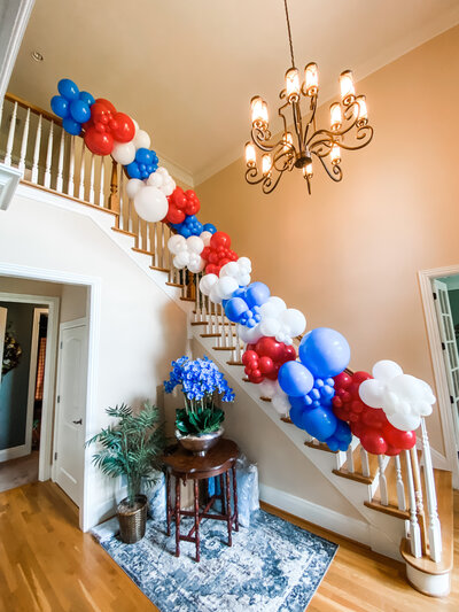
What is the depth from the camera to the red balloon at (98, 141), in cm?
246.7
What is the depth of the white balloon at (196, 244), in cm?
303.0
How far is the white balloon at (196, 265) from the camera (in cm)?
305.9
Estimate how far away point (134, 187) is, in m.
2.80
